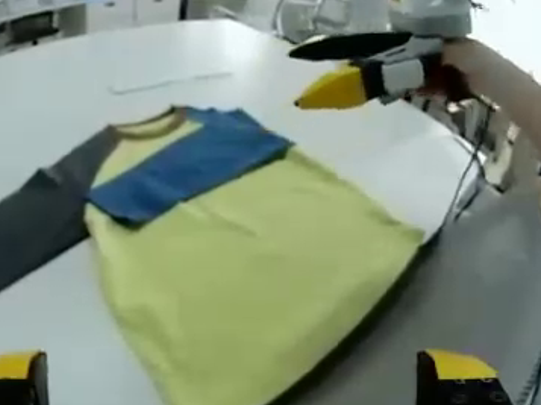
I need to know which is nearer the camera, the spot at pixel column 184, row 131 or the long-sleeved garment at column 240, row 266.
The long-sleeved garment at column 240, row 266, I think.
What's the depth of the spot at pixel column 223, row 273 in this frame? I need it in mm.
The spot at pixel column 223, row 273 sits about 307 millimeters away.
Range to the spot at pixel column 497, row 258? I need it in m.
Close to 0.428 meters.
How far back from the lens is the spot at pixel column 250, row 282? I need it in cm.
I'd estimate 30.6 centimeters.
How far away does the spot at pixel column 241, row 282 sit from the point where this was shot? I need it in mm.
That's 304 millimeters.
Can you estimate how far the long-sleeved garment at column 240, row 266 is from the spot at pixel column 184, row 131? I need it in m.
Best guess: 0.264 meters.
